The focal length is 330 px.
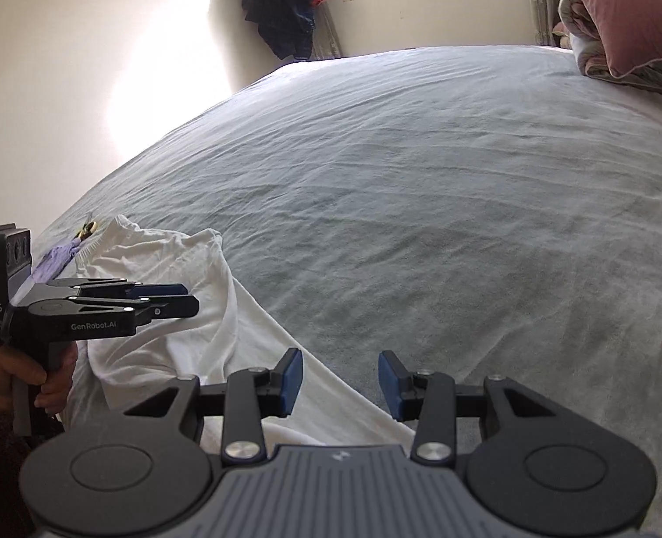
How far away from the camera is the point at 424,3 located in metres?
1.745

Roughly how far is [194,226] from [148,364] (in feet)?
0.712

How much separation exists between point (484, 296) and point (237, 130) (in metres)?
0.737

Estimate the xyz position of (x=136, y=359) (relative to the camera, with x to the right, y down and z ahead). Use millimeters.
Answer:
(-169, 77, 239)

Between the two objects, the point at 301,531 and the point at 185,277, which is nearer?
the point at 301,531

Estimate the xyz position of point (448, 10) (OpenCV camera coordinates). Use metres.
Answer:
(0.831, -1.885, 1.703)

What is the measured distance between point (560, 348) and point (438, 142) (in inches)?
12.46

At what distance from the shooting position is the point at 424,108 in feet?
1.659

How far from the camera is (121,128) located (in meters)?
1.442

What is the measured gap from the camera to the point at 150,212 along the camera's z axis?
1.652 ft

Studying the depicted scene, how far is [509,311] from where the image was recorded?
0.593ft

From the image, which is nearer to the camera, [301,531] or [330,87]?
[301,531]

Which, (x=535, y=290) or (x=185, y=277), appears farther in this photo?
(x=185, y=277)

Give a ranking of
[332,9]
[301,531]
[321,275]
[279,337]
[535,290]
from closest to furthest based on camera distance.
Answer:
1. [301,531]
2. [535,290]
3. [279,337]
4. [321,275]
5. [332,9]

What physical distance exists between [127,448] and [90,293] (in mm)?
258

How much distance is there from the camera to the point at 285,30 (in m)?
1.951

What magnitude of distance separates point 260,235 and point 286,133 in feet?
1.127

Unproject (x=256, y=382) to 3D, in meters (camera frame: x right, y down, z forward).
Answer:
(-0.023, 0.034, 0.094)

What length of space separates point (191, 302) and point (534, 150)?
40.1cm

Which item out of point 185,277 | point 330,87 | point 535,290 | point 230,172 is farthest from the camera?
point 330,87

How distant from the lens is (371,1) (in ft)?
6.226

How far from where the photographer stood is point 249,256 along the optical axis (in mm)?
308

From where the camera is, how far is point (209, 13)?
1695 mm
